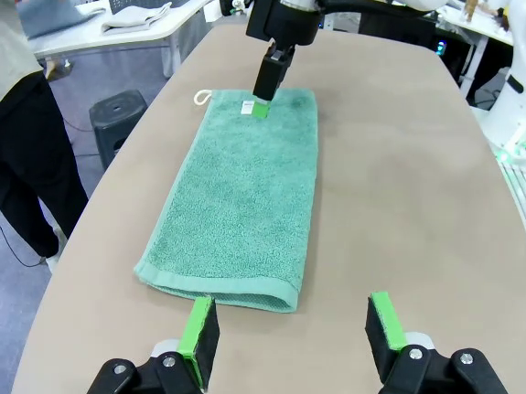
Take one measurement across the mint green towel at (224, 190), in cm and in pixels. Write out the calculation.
Physical size ~ 17.4 cm
Edges: (174, 182), (311, 204)
Size in the image = sqrt((311 - 174)**2 + (204 - 182)**2) = 139 px
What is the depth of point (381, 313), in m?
0.120
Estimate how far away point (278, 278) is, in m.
0.331
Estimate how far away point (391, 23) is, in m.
1.516
